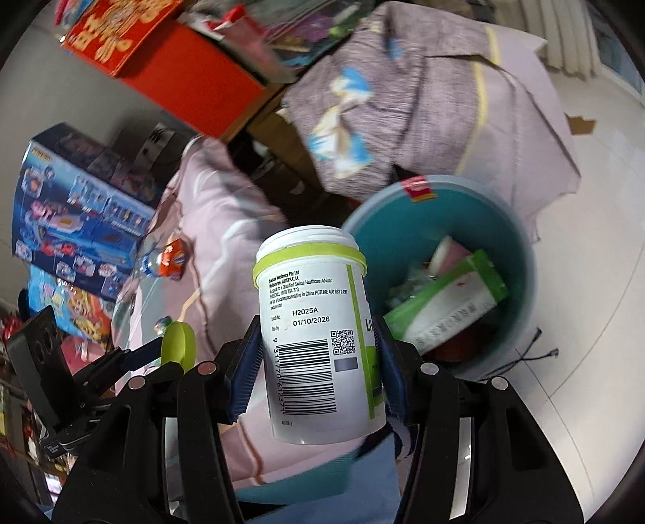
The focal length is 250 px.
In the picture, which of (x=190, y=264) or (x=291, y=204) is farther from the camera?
(x=291, y=204)

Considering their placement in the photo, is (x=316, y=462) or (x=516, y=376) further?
(x=516, y=376)

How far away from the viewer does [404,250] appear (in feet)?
1.162

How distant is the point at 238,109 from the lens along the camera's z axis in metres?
0.536

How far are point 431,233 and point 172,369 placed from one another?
0.349 metres

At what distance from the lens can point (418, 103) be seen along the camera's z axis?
0.241m

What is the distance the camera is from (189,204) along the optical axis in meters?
0.464

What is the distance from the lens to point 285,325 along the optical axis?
8.9 centimetres

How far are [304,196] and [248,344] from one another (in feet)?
2.260

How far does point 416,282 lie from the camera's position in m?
0.334

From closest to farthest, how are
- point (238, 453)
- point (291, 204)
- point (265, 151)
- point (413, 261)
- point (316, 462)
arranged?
point (316, 462), point (238, 453), point (413, 261), point (265, 151), point (291, 204)

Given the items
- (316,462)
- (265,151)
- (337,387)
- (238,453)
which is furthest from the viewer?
(265,151)

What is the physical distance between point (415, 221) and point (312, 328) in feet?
0.898

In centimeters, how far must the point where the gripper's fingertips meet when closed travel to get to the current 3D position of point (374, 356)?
4.4

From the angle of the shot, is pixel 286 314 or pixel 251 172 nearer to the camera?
pixel 286 314

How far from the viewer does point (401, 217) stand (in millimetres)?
307

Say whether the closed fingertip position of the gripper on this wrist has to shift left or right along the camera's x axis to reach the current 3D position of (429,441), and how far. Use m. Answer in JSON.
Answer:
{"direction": "right", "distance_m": 0.026}

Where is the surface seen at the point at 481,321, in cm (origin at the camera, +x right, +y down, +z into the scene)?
(22.4, 8.6, 28.3)

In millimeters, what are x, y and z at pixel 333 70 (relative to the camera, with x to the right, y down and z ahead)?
(23, -311, 321)

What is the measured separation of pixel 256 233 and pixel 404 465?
636 mm

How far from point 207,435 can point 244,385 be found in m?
0.032

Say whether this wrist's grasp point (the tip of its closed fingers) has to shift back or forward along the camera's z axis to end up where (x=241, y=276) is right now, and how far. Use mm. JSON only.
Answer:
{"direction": "forward", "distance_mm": 133}

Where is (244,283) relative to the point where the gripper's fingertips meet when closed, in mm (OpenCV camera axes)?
(-81, -11, 127)

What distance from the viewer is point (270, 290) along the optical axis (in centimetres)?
9.7

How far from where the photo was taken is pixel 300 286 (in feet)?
0.302

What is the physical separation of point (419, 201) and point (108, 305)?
1.076 m

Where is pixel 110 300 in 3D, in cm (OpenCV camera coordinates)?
(-72.4, 14.0, 62.7)
